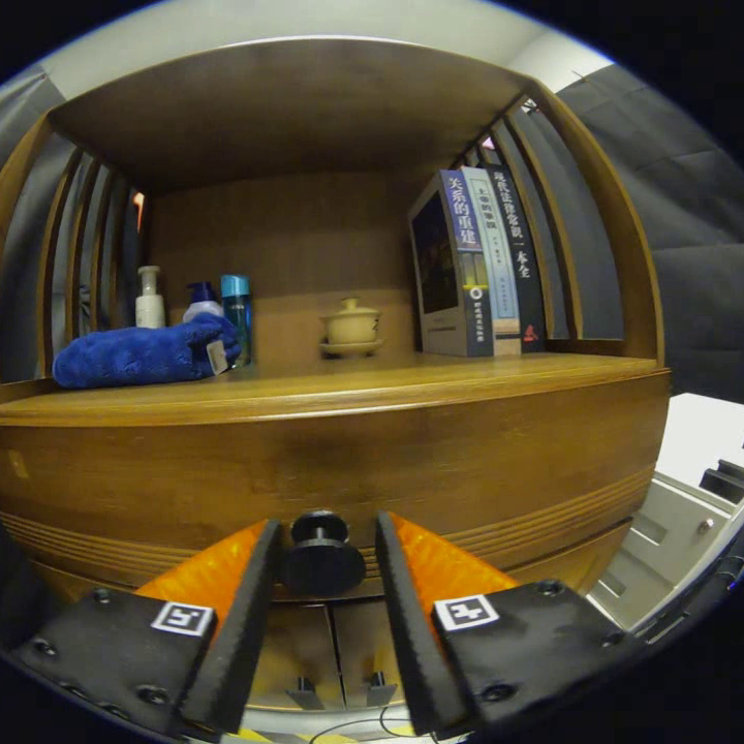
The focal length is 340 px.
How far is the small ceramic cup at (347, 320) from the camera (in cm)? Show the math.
Actual size ≈ 7.2 cm
Endpoints: (322, 320), (377, 320)
Size in pixels = 377 - 322 = 55 px
Depth = focal length × actual size / size in pixels = 340 × 7.2 / 55 = 44.5 cm
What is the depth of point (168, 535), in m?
0.165
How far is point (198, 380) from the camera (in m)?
0.285
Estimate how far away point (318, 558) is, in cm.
12.6
